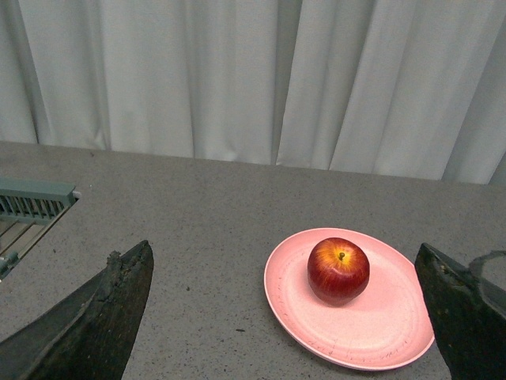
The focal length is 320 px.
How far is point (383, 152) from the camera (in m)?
0.719
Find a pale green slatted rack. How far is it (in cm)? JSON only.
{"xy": [32, 203], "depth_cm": 63.5}
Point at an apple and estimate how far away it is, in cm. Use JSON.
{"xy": [337, 270], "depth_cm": 38.7}
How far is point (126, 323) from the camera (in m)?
0.082
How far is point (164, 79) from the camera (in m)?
0.668
